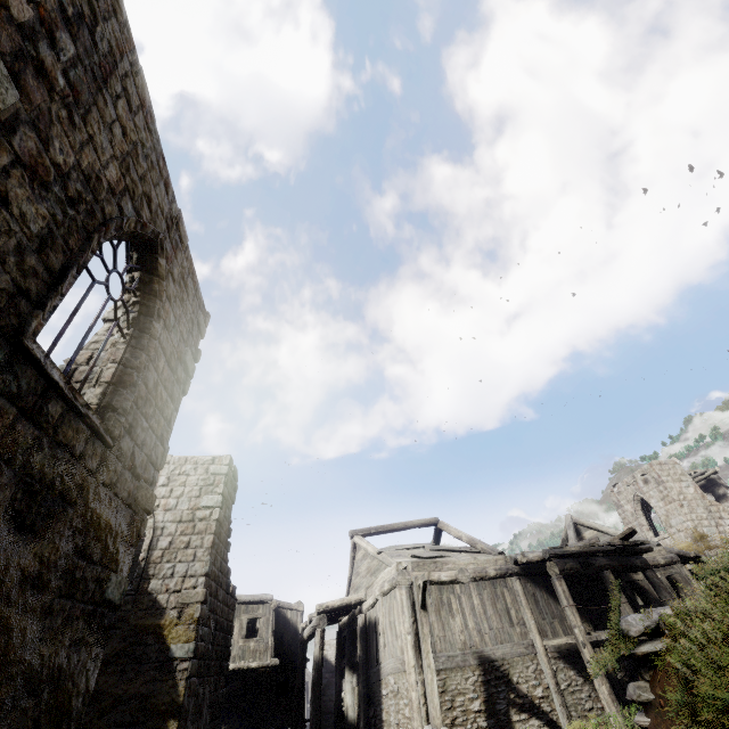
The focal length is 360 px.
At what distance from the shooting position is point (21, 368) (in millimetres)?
3379

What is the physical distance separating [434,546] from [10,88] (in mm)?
17725

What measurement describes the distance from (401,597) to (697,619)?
12.1m

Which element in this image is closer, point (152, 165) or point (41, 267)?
point (41, 267)

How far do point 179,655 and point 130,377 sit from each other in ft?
31.5

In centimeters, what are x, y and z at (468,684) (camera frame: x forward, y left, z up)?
(1184, -339, -1038)

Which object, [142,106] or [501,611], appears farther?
[501,611]

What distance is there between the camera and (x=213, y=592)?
40.8 ft

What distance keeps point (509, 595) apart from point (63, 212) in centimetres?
1735

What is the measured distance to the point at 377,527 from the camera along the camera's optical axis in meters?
19.2

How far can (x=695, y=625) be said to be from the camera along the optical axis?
9.52 feet

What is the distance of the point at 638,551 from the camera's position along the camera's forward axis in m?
14.6

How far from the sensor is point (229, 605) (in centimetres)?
1484

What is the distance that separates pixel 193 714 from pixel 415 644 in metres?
6.88

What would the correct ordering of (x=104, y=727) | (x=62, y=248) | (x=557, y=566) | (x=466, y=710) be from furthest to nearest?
(x=557, y=566), (x=466, y=710), (x=104, y=727), (x=62, y=248)

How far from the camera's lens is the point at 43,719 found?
3.87 meters

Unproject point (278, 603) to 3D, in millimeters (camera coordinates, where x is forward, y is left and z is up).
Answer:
(23250, 5486, -15221)

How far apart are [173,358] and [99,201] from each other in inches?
127

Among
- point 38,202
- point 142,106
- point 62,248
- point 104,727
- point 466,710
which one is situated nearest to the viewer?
point 38,202

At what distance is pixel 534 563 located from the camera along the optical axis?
1412cm

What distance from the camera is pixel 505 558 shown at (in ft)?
50.1

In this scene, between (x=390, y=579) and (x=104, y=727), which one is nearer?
(x=104, y=727)

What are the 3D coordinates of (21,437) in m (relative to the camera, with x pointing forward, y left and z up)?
(3.41, 3.21, -0.69)
